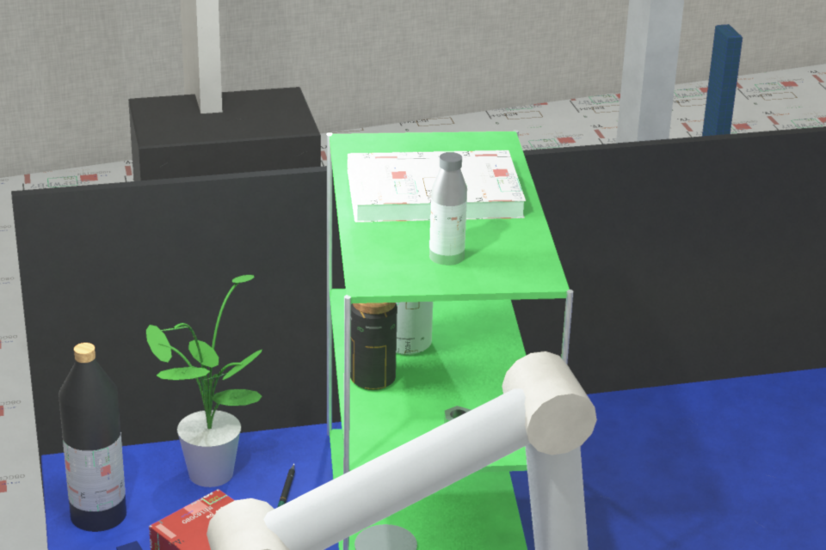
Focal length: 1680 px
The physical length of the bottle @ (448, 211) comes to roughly 0.15 metres.
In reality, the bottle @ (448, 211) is 0.05 metres wide.
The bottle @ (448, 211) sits 2.20 metres from the camera.
